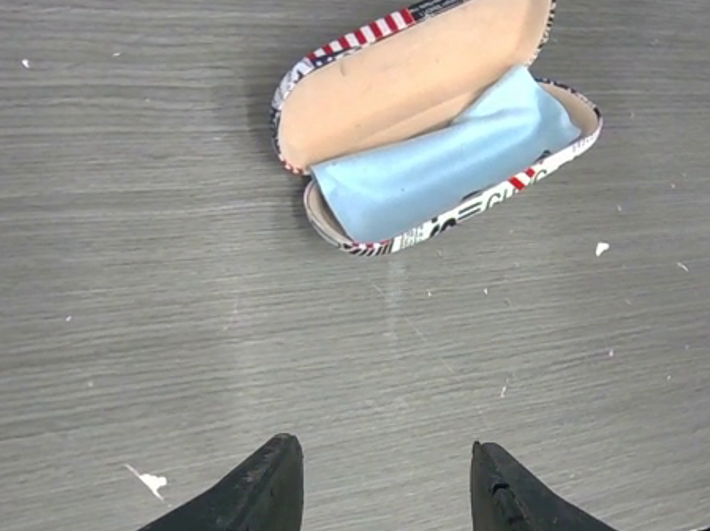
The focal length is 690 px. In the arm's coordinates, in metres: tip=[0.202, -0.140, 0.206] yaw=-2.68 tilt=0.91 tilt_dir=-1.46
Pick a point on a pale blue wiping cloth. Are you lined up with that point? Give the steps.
Pale blue wiping cloth: pixel (437, 150)
Going straight down, the gripper lands at: (225, 392)
Error right in the picture ≈ 0.099 m
Error up in the picture ≈ 0.117 m
Picture right, in the arm's axes = (cos(yaw), sin(yaw)) = (cos(-2.68), sin(-2.68)) = (-0.895, -0.445)
Picture up, in the arm's axes = (-sin(yaw), cos(yaw)) = (0.445, -0.895)
Move = error right · picture right + error up · picture up = 0.099 · (-0.895, -0.445) + 0.117 · (0.445, -0.895) = (-0.037, -0.149) m
New position = tip + move = (0.202, -0.140) + (-0.037, -0.149) = (0.165, -0.289) m
Length of the move = √((-0.037)² + (-0.149)²) = 0.154 m
Lined up (within 0.02 m)? 0.154 ≥ 0.02, so no
